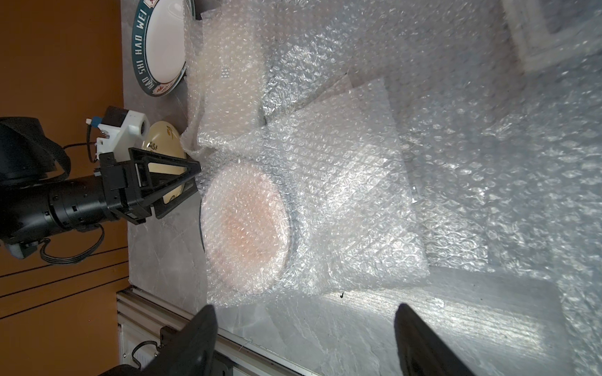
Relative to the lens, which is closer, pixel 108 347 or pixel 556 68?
pixel 556 68

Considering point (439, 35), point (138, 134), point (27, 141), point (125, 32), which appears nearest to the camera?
point (439, 35)

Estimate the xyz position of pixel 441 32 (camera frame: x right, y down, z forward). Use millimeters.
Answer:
(132, -136, 216)

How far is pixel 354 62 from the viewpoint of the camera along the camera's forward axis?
262 millimetres

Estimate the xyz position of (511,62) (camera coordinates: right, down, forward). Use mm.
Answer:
(174, -96, 189)

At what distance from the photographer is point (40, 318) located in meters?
0.502

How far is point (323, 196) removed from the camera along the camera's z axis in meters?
0.287

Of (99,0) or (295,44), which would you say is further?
(99,0)

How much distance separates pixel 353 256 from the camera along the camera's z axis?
0.885ft

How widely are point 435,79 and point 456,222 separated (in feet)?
0.418

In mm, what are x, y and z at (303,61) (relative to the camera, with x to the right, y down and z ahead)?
(3, -148, 296)

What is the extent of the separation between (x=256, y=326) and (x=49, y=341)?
0.500 m

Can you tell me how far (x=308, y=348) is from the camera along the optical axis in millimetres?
313

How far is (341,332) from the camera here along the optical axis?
28.6cm

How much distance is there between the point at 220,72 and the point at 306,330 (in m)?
0.339

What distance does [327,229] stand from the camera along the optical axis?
0.938ft

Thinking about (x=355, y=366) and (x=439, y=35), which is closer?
(x=439, y=35)

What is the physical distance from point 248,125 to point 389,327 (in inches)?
10.85

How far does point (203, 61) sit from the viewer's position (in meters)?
0.330

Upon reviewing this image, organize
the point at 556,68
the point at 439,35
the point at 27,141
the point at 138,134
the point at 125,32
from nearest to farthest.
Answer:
the point at 556,68 < the point at 439,35 < the point at 27,141 < the point at 138,134 < the point at 125,32

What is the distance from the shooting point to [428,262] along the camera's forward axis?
0.757 feet

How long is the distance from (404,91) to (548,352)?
240 mm

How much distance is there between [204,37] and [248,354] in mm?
442
